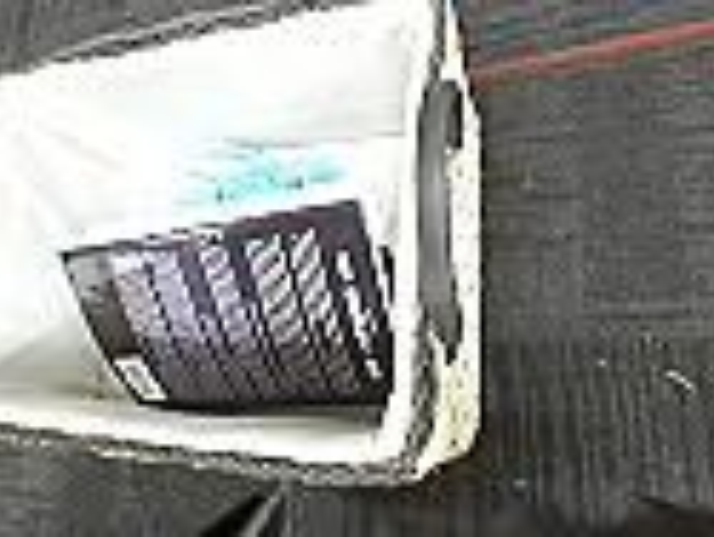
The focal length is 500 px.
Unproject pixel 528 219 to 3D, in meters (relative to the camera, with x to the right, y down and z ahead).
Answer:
(0.140, -0.040, 0.406)

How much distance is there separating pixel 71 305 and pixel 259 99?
0.264 m

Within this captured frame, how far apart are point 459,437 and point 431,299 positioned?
0.122 meters

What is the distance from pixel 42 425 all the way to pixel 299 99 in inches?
11.47

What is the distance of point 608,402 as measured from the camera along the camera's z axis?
352 mm

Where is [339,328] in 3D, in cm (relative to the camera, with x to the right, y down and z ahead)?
(-1.1, 4.0, 33.0)

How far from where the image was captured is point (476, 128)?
0.417 metres

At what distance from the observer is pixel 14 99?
0.419 metres

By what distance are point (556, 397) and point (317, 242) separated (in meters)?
0.213

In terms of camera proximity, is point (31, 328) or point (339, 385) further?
point (31, 328)

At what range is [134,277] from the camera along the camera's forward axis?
0.364 meters

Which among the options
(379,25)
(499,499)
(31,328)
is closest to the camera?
(379,25)

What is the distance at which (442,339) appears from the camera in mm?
250

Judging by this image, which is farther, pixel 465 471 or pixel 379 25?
pixel 465 471

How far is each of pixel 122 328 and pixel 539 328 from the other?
32.2 cm

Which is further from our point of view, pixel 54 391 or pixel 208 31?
pixel 54 391

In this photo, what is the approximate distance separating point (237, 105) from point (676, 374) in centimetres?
38.8

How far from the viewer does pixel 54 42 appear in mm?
714

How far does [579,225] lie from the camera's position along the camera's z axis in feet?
1.281

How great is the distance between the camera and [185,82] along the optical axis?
0.387 m

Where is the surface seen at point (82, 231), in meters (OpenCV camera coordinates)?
(-0.261, -0.035, 0.478)

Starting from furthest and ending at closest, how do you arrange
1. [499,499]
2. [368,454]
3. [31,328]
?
[31,328] → [499,499] → [368,454]

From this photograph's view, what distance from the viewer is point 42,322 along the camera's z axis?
0.443 metres
